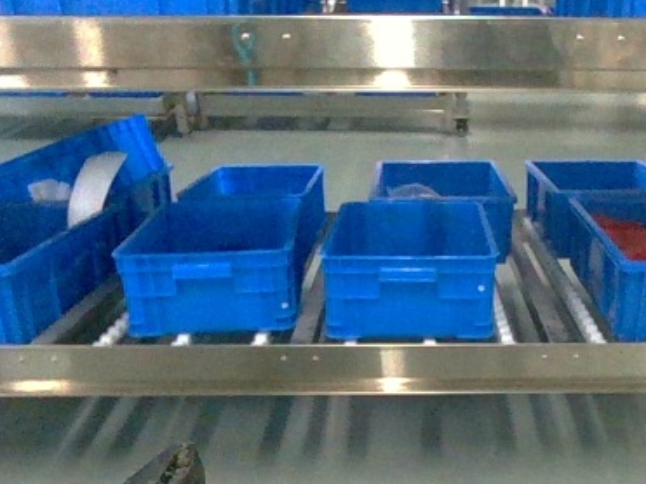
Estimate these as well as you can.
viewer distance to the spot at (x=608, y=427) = 1.50 m.
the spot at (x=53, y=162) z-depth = 1.78 m.
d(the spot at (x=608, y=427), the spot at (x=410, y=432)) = 0.46 m.
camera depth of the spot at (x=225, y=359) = 1.26 m.
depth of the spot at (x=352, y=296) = 1.27 m.
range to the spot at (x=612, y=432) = 1.48 m.
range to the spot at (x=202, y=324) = 1.36 m.
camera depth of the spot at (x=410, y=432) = 1.55 m.
